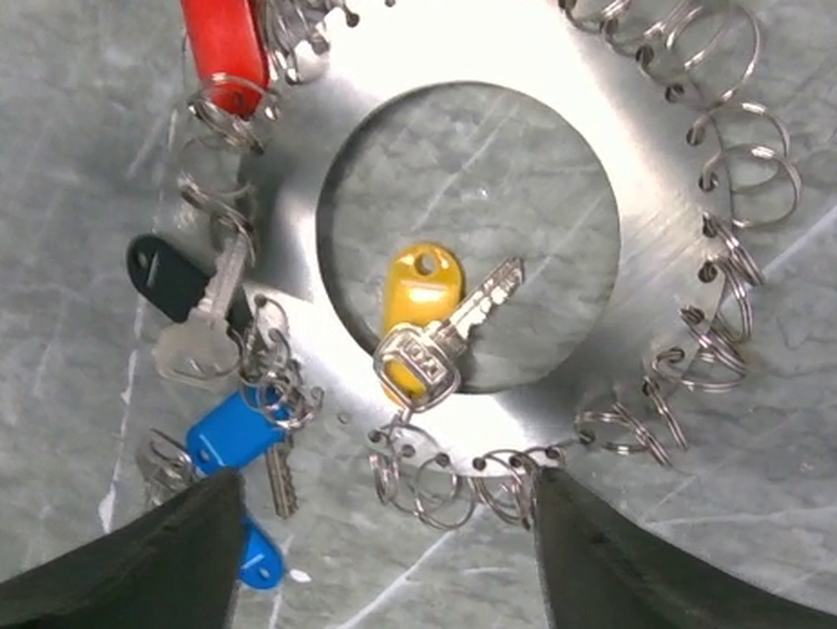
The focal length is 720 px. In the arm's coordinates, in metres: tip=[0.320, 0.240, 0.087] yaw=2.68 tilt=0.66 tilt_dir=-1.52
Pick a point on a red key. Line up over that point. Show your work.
Red key: pixel (220, 17)
Where the gripper would land: (483, 385)
Error right in the picture ≈ -0.076 m
Error up in the picture ≈ 0.104 m
Picture right, in the arm's axes = (cos(yaw), sin(yaw)) = (cos(2.68), sin(2.68)) = (-0.895, 0.445)
Picture up, in the arm's axes = (-sin(yaw), cos(yaw)) = (-0.445, -0.895)
Move = error right * picture right + error up * picture up = -0.076 * (-0.895, 0.445) + 0.104 * (-0.445, -0.895) = (0.022, -0.127) m
Goal = tip + move = (0.320, 0.240) + (0.022, -0.127) = (0.342, 0.113) m
Length of the move = sqrt(0.022^2 + (-0.127)^2) = 0.129 m
Already lined up (within 0.02 m)? 0.129 >= 0.02, so no
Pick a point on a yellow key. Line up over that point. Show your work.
Yellow key: pixel (424, 276)
Where the gripper would land: (483, 385)
Error right in the picture ≈ -0.017 m
Error up in the picture ≈ 0.032 m
Picture right, in the arm's axes = (cos(yaw), sin(yaw)) = (cos(2.68), sin(2.68)) = (-0.895, 0.445)
Picture up, in the arm's axes = (-sin(yaw), cos(yaw)) = (-0.445, -0.895)
Move = error right * picture right + error up * picture up = -0.017 * (-0.895, 0.445) + 0.032 * (-0.445, -0.895) = (0.001, -0.036) m
Goal = tip + move = (0.320, 0.240) + (0.001, -0.036) = (0.321, 0.204) m
Length of the move = sqrt(0.001^2 + (-0.036)^2) = 0.036 m
Already lined up (within 0.02 m)? 0.036 >= 0.02, so no
